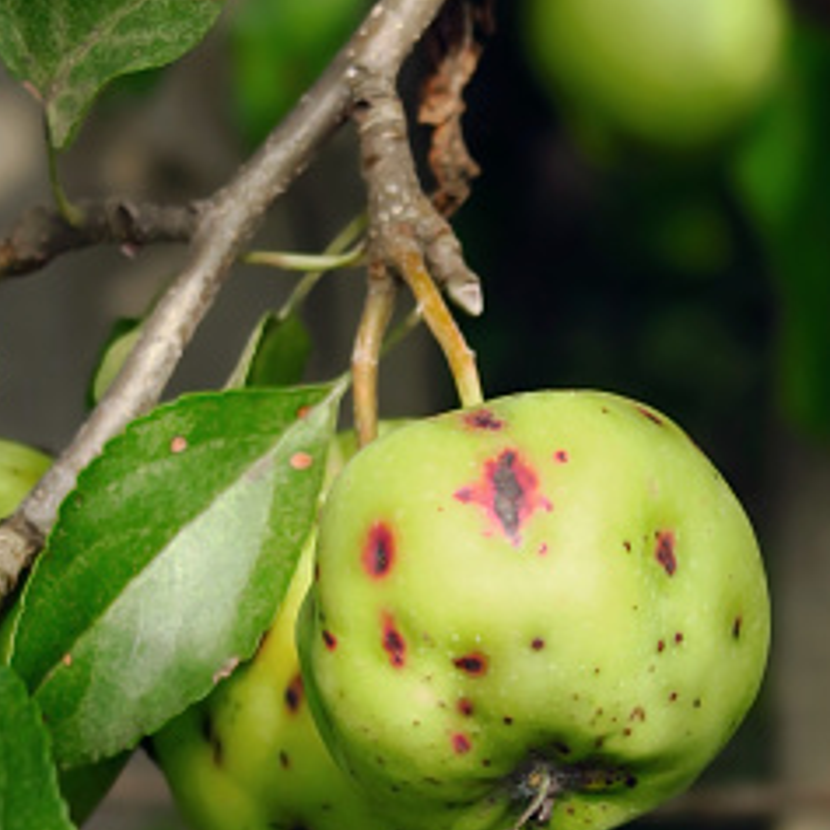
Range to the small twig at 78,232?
18.5 in.
